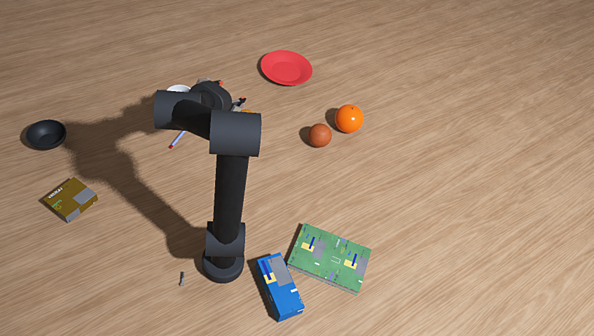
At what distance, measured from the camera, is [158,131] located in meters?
1.291

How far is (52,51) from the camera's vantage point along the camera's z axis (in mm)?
1410

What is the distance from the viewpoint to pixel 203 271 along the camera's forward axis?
1.060 m

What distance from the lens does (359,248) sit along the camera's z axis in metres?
1.151

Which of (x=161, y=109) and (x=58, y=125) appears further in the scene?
(x=58, y=125)

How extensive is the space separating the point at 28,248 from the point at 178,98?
1.665 ft

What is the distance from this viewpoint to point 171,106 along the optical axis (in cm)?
84.7

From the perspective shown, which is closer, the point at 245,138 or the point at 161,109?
the point at 245,138

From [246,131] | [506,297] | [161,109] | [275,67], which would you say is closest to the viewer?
[246,131]

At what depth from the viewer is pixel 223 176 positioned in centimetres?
80.9

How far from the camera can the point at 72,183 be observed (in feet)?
3.676

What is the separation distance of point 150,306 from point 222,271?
163mm

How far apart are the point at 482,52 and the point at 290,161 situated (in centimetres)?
93.1

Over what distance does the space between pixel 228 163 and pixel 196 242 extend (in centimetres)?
39.2

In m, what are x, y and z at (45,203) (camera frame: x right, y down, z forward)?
(-0.568, 0.080, 1.089)

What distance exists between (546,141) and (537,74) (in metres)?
0.340

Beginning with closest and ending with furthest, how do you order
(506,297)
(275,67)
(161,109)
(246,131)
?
(246,131) → (161,109) → (506,297) → (275,67)

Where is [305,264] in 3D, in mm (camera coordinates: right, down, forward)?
(20, 220, 1101)

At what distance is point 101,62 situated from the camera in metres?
1.415

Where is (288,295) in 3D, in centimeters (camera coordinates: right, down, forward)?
(-1.7, 27.1, 102.7)

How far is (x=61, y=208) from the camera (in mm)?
1078

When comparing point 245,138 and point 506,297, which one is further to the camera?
point 506,297

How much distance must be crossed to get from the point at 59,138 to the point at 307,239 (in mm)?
677
